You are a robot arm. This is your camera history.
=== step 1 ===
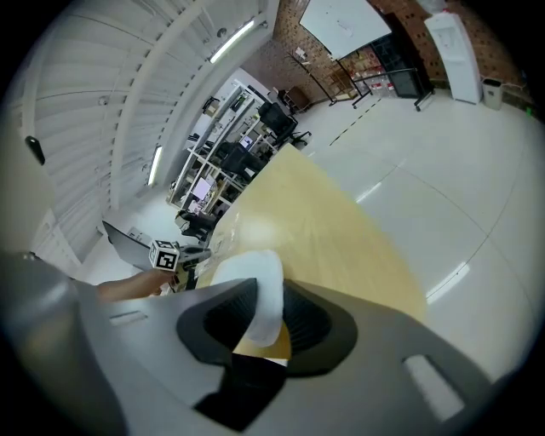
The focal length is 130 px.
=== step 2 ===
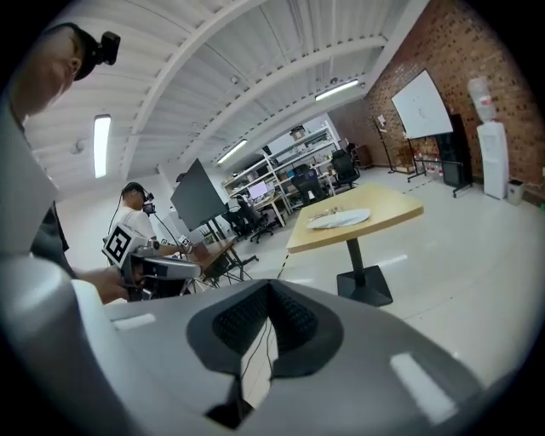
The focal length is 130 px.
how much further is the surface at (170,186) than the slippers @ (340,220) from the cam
208 cm
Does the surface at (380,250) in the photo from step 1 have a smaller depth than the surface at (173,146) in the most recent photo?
yes
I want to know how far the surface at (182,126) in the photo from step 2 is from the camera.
189 cm
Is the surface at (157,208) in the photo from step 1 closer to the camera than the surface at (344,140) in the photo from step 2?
yes
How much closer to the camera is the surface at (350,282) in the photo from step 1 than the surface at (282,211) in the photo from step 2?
358 cm
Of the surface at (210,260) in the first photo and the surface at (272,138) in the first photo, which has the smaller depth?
the surface at (210,260) in the first photo
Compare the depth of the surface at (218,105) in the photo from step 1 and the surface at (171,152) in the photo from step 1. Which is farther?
the surface at (171,152) in the photo from step 1
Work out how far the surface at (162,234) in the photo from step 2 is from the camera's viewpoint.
222 cm
